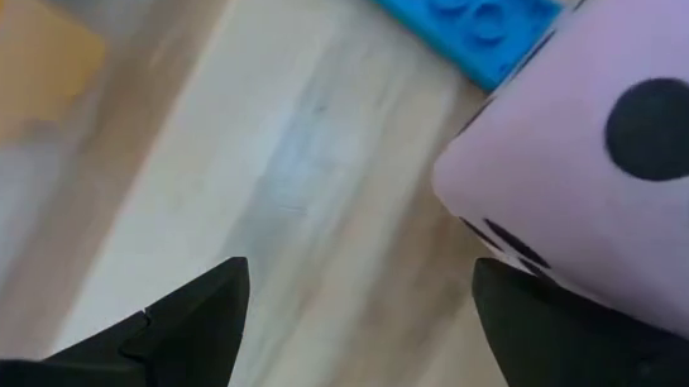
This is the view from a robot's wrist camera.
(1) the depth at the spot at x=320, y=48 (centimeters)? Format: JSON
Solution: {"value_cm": 15.3}
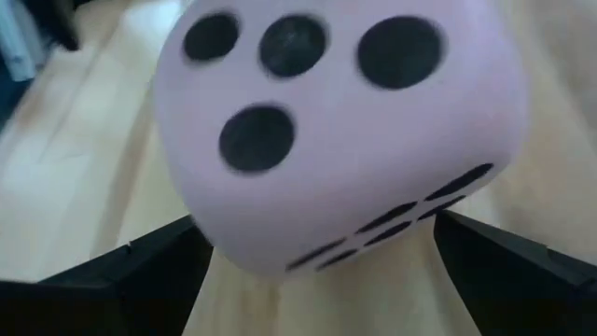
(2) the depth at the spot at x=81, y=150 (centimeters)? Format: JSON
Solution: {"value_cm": 20.0}
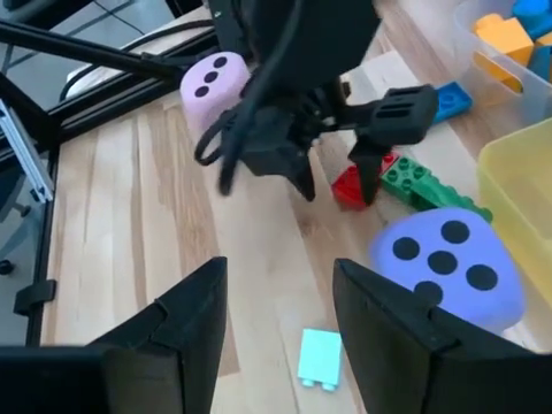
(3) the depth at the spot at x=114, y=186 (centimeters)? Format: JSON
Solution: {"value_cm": 48.6}
